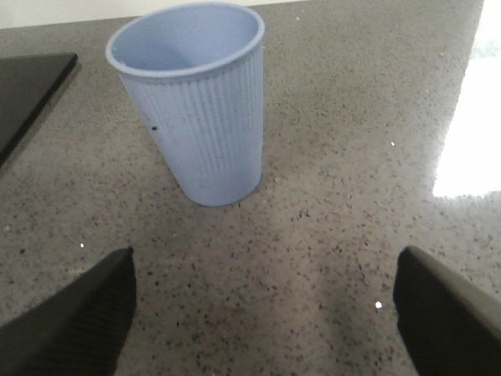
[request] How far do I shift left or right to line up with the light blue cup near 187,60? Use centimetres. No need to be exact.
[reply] Estimate: 5 centimetres to the left.
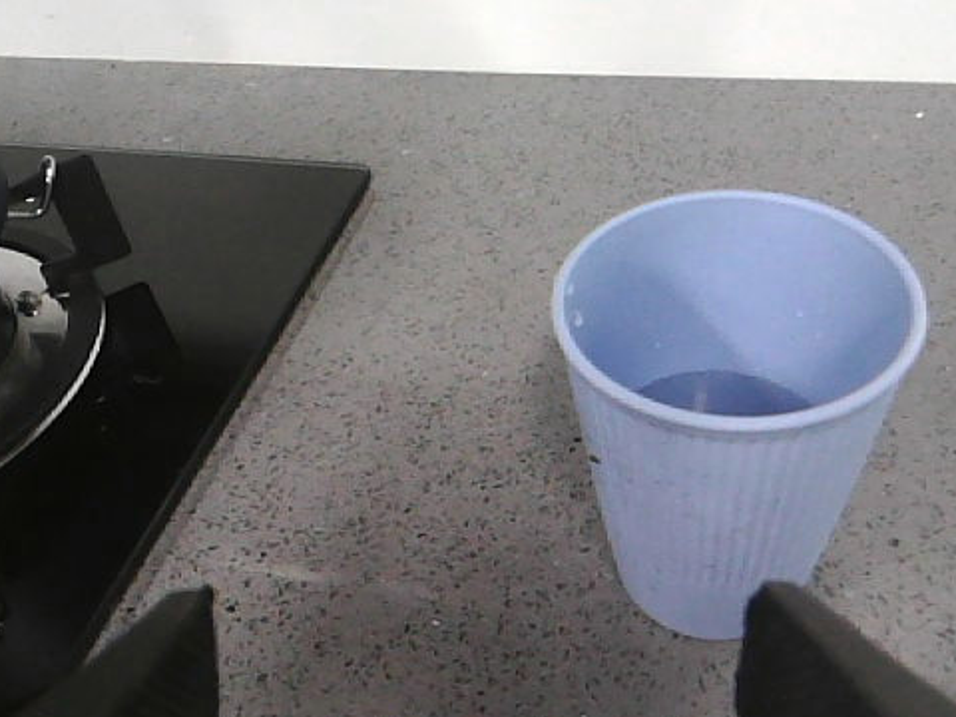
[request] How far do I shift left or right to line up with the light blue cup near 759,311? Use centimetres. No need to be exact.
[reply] Estimate: 7 centimetres to the right.
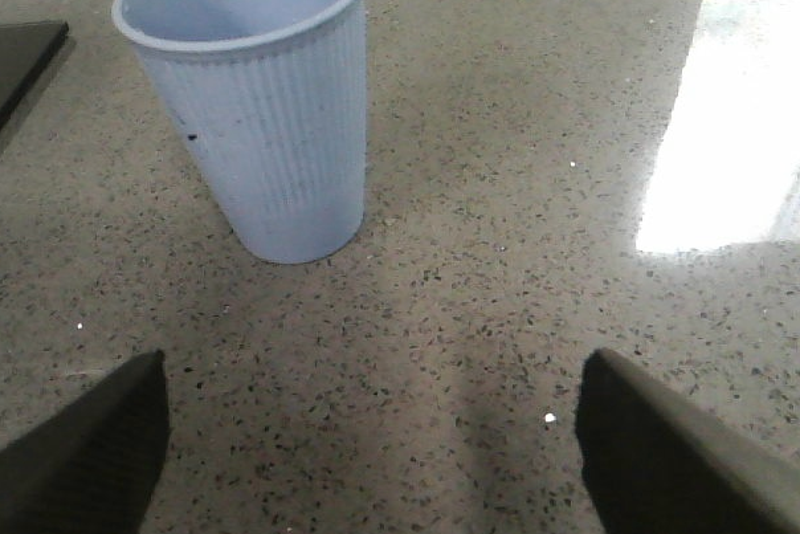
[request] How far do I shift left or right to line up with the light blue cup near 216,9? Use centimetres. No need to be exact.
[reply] Estimate: 6 centimetres to the left.
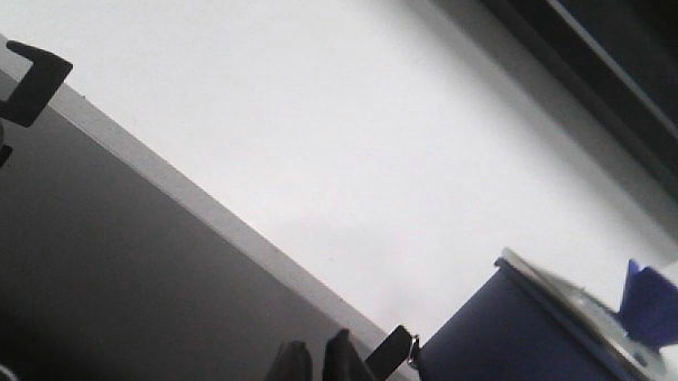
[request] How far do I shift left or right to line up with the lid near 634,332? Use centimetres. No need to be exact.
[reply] Estimate: 18 centimetres to the right.
